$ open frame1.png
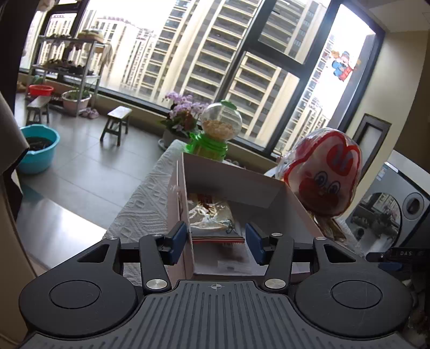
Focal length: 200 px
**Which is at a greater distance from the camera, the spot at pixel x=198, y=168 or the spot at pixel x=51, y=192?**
Probably the spot at pixel x=51, y=192.

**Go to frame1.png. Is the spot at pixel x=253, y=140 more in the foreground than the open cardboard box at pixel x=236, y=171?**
No

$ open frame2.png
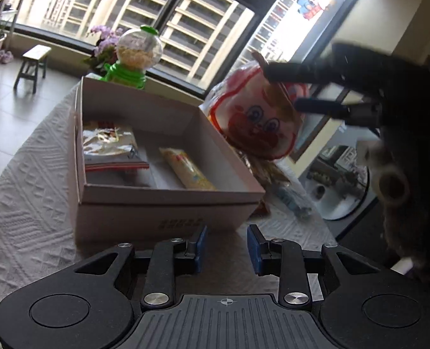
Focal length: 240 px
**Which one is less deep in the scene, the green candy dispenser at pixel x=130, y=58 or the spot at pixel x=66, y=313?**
The spot at pixel x=66, y=313 is in front.

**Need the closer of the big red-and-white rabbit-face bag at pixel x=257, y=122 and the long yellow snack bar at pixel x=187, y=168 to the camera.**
Should be the long yellow snack bar.

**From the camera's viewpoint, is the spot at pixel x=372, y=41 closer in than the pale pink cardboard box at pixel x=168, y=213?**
No

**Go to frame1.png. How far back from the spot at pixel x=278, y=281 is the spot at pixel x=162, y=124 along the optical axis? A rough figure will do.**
Estimated 1.8 m.

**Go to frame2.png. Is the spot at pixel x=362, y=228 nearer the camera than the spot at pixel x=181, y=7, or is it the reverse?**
Closer: the spot at pixel x=362, y=228

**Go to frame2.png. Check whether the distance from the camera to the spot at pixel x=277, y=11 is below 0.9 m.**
No

